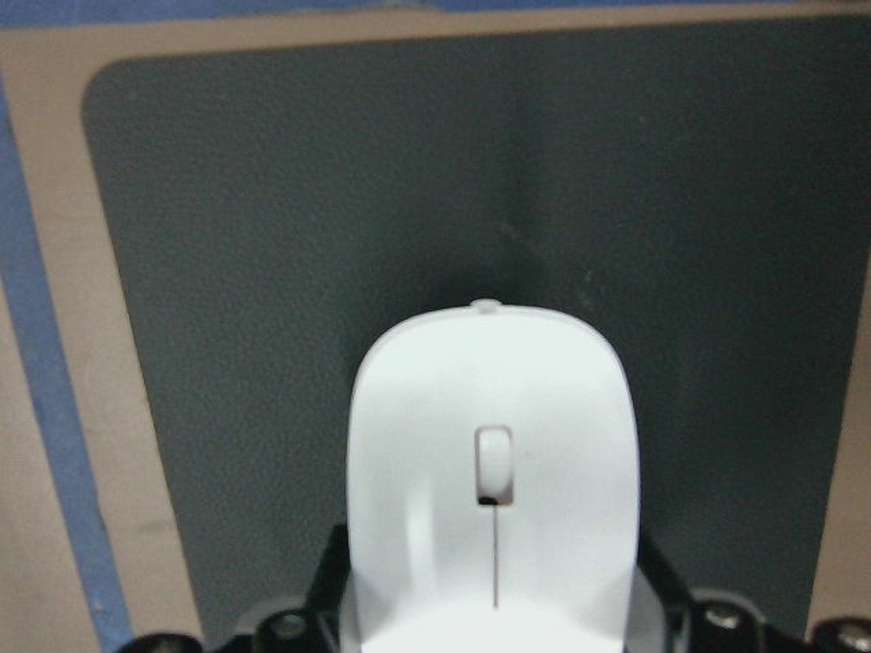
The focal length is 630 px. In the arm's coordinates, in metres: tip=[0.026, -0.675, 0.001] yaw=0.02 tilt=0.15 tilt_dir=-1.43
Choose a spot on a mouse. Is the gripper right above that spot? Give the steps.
Mouse: at (494, 438)
Going straight down, the gripper lands at: (484, 554)
Gap right in the picture ≈ 0.000 m
Gap up in the picture ≈ 0.044 m
Picture right, in the arm's axes = (cos(yaw), sin(yaw)) = (cos(0.02), sin(0.02)) = (1.000, 0.020)
Picture up, in the arm's axes = (-sin(yaw), cos(yaw)) = (-0.020, 1.000)
Move = gap right × picture right + gap up × picture up = 0.000 × (1.000, 0.020) + 0.044 × (-0.020, 1.000) = (-0.001, 0.044) m
Target = tip + move = (0.026, -0.675) + (-0.001, 0.044) = (0.025, -0.631) m
Length of the move = √((-0.001)² + 0.044²) = 0.044 m
Lined up (within 0.02 m)? 0.044 ≥ 0.02, so no
